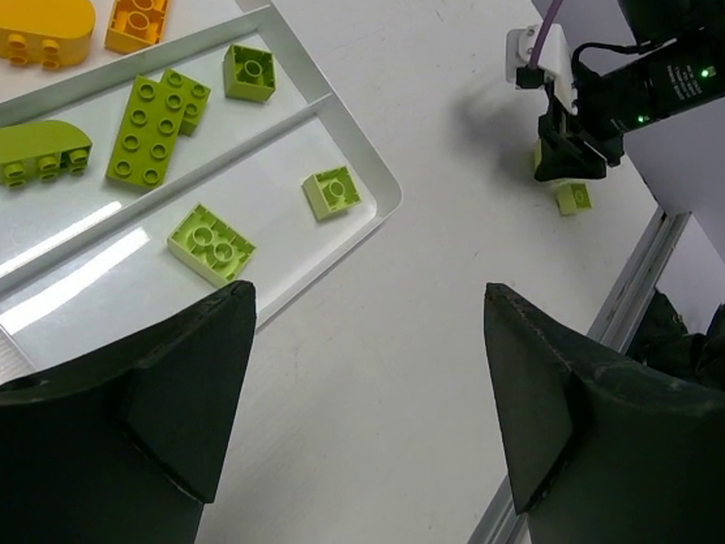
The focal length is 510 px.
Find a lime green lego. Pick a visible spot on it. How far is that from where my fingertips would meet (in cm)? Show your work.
Where the fingertips would meet: pixel (366, 293), depth ≈ 14.9 cm
Lime green lego: pixel (43, 149), depth ≈ 27.6 cm
Forward = object depth − fingertip depth = 27.6 − 14.9 = 12.7 cm
Right of the fingertips ≈ -18.1 cm
Down from the fingertips ≈ -6.4 cm
Distance = √(forward² + right² + down²) = √(12.7² + (-18.1)² + (-6.4)²) = 23.0 cm
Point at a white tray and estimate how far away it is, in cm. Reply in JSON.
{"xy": [77, 270], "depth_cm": 29.6}
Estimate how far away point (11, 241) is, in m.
0.282
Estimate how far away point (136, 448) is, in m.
0.081
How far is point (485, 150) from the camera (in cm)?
53.6
